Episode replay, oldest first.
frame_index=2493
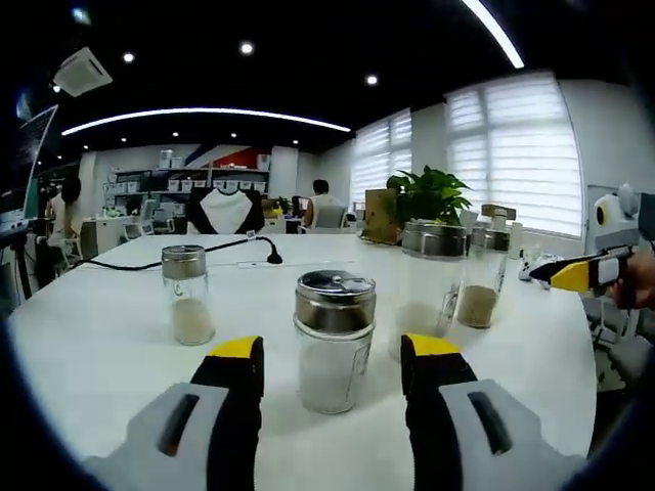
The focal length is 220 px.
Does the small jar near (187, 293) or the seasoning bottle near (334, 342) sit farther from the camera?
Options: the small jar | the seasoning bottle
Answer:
the small jar
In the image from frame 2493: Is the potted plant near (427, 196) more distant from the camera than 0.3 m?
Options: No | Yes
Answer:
Yes
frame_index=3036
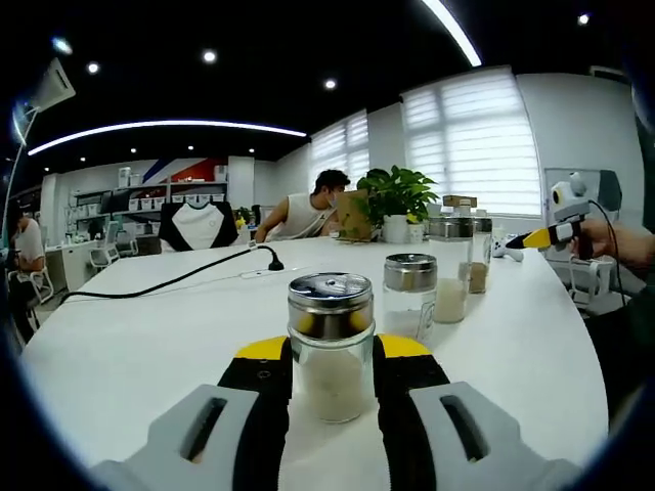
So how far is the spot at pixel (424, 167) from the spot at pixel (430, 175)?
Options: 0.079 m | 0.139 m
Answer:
0.139 m
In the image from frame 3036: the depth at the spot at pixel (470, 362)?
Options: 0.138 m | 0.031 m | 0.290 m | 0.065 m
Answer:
0.138 m
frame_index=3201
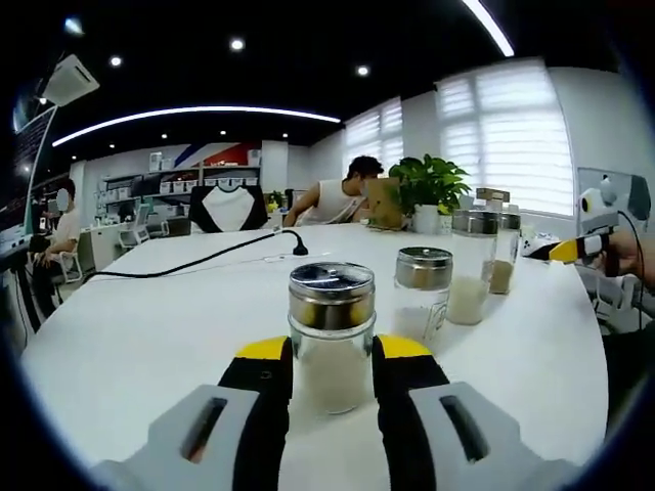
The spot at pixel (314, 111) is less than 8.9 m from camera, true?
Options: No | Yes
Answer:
Yes
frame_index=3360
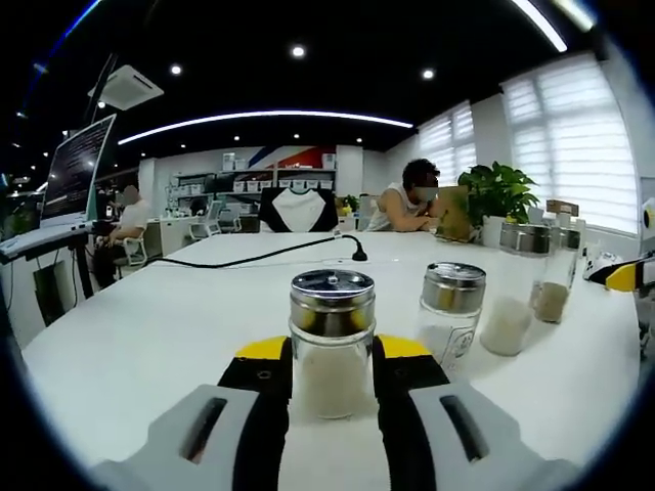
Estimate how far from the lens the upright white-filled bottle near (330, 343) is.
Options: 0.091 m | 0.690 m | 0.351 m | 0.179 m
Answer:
0.091 m
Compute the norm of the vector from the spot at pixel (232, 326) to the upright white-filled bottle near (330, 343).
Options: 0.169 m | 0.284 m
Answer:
0.169 m
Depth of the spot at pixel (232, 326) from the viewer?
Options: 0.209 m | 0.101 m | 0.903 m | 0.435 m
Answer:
0.209 m
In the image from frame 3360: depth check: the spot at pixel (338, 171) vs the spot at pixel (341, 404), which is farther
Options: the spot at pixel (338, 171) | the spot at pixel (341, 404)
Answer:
the spot at pixel (338, 171)
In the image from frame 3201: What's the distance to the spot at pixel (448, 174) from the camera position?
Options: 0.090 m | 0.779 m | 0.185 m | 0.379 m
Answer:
0.779 m
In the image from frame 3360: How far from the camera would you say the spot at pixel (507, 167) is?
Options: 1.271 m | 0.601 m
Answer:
0.601 m
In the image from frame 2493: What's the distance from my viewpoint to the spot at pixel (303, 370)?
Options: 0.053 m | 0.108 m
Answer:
0.108 m
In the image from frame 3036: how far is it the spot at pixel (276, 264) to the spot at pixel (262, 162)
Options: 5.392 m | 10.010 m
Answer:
5.392 m
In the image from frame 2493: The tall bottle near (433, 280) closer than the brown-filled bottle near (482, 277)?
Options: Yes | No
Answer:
Yes
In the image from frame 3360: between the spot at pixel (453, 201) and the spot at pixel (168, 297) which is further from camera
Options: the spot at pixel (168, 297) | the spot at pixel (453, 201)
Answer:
the spot at pixel (453, 201)
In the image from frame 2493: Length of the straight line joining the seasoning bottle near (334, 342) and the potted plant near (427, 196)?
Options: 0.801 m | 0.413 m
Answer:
0.801 m
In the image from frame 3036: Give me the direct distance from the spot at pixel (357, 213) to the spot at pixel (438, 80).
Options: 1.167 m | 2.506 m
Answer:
2.506 m
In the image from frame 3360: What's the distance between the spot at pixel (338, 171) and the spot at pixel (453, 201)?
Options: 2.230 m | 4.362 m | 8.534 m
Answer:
4.362 m
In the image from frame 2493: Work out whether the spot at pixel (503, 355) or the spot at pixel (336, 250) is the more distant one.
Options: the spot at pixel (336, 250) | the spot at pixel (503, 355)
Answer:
the spot at pixel (336, 250)
